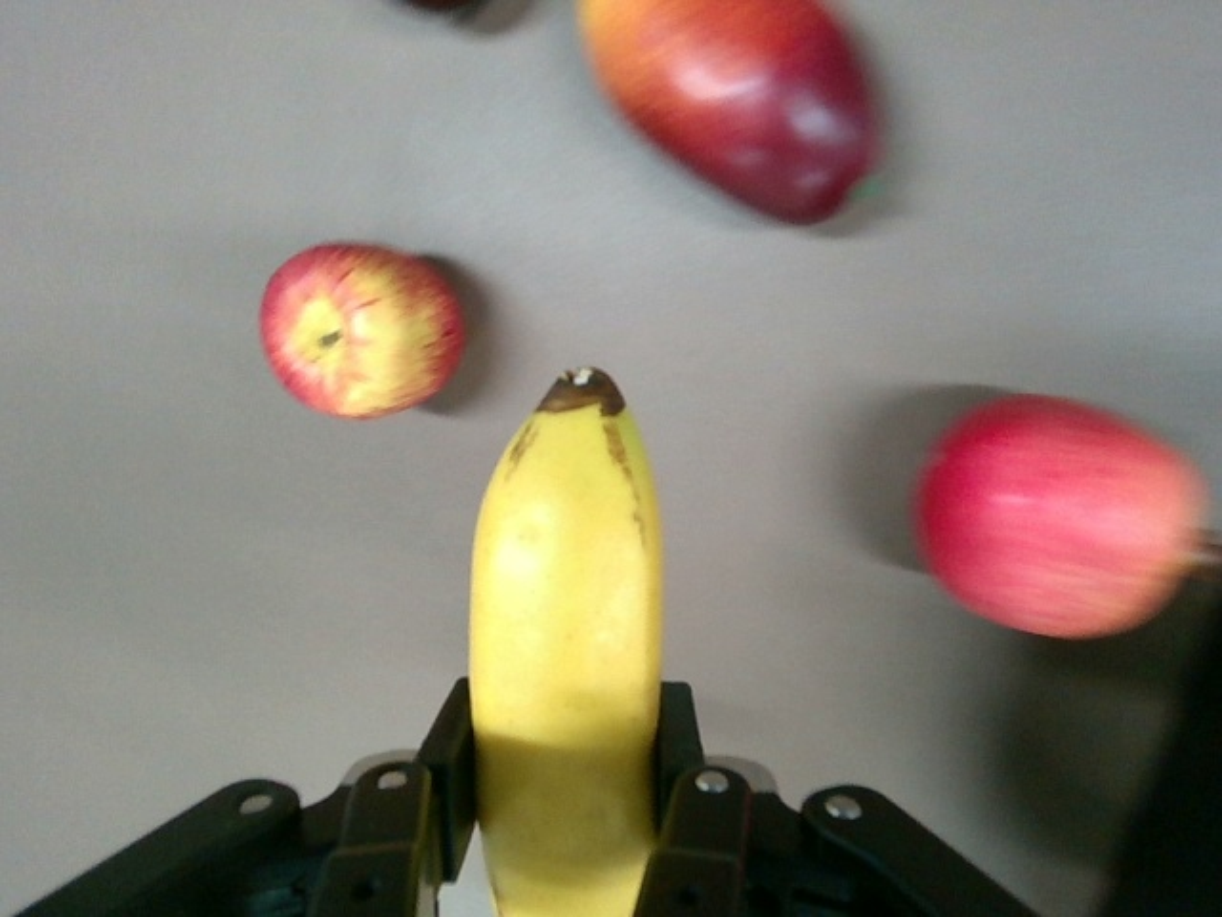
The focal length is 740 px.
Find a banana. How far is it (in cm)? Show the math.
Pixel: (566, 554)
Endpoints: (470, 642), (661, 642)
Span in the image = 661 - 470 = 191 px
Physical span ≈ 3.6 cm
Depth = focal length * physical span / span in the image = 740 * 3.6 / 191 = 13.9 cm
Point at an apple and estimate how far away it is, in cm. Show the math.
Pixel: (363, 333)
Endpoints: (260, 330), (463, 330)
Span in the image = 463 - 260 = 203 px
Physical span ≈ 7.9 cm
Depth = focal length * physical span / span in the image = 740 * 7.9 / 203 = 28.8 cm
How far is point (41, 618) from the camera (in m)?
0.473
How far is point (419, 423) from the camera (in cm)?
35.3
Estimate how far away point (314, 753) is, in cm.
42.8
